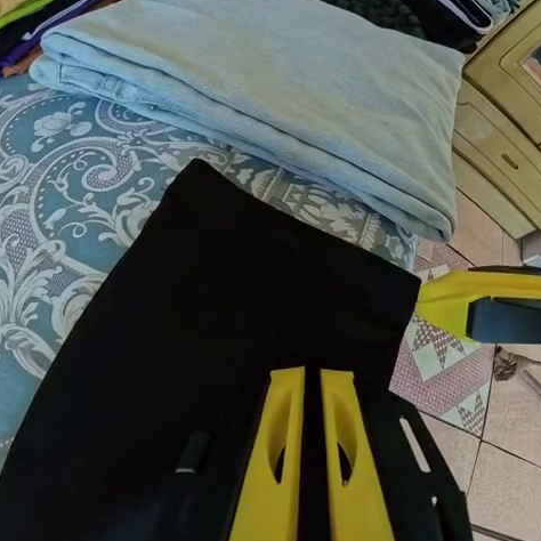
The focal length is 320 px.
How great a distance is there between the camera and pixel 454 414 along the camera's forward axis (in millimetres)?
955

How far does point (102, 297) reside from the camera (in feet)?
0.73

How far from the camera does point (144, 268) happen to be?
0.24 metres

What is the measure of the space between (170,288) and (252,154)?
160 millimetres

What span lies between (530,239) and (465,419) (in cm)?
112.0

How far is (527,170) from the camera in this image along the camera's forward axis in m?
1.17

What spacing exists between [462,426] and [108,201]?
123.8 centimetres

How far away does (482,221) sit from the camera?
56.40 inches

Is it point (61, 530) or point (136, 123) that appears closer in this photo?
point (61, 530)

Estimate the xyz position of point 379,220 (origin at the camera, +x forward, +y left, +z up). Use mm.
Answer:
(316, -105, 54)

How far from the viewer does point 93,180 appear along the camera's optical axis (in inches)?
10.82

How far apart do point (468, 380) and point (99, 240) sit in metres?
1.26

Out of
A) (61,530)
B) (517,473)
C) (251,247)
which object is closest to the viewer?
(61,530)

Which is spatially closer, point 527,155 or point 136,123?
point 136,123

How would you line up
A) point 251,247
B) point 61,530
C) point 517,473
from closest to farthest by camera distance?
point 61,530, point 251,247, point 517,473

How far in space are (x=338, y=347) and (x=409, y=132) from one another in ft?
0.84

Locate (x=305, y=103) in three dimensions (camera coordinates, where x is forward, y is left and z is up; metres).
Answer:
(0.313, -0.029, 0.170)

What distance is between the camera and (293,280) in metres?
0.25

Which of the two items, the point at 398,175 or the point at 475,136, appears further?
the point at 475,136

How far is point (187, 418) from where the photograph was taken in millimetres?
191

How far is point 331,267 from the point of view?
261mm

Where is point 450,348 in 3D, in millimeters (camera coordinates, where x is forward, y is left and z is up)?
(1067, -675, -257)

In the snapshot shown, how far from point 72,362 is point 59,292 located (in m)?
0.06
